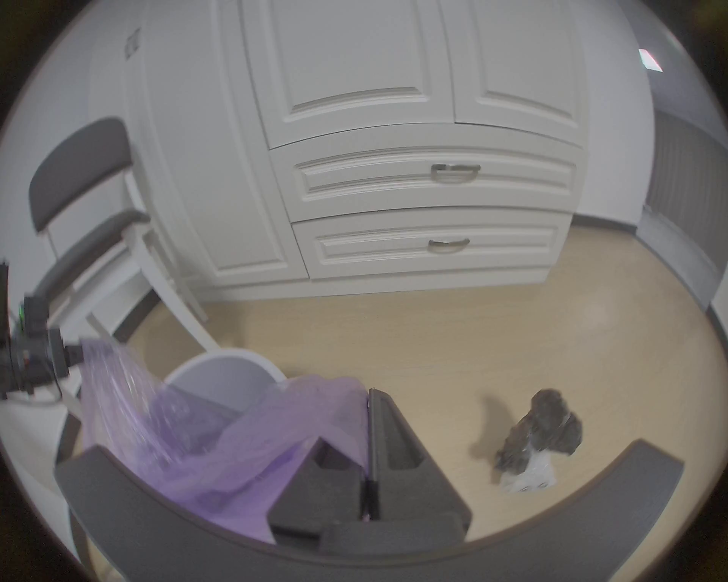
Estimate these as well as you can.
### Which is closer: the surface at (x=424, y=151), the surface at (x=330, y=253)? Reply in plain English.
Looking at the surface at (x=424, y=151) and the surface at (x=330, y=253), the camera sits closer to the surface at (x=424, y=151).

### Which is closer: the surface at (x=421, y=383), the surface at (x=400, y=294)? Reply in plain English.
Looking at the surface at (x=421, y=383) and the surface at (x=400, y=294), the camera sits closer to the surface at (x=421, y=383).

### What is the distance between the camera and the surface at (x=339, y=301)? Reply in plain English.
Along the camera's viewing axis, the surface at (x=339, y=301) is 613 millimetres out.

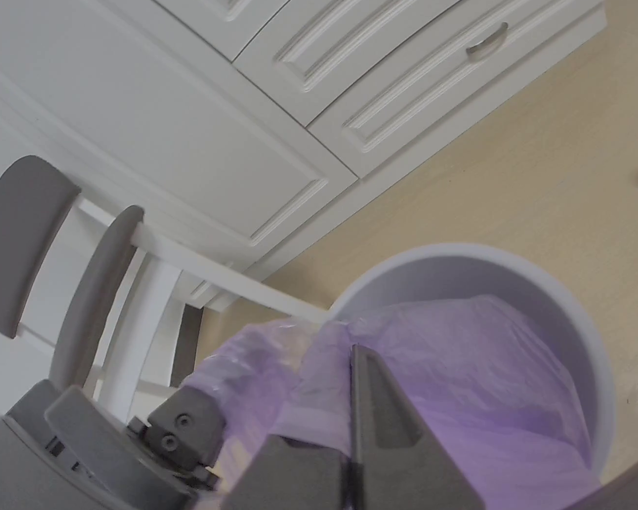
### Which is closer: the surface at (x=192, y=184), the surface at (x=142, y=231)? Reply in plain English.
Looking at the surface at (x=192, y=184) and the surface at (x=142, y=231), the camera sits closer to the surface at (x=142, y=231).

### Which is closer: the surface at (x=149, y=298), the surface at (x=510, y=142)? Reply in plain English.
Looking at the surface at (x=149, y=298) and the surface at (x=510, y=142), the camera sits closer to the surface at (x=149, y=298).

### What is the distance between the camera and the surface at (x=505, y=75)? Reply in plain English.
Along the camera's viewing axis, the surface at (x=505, y=75) is 367 millimetres out.

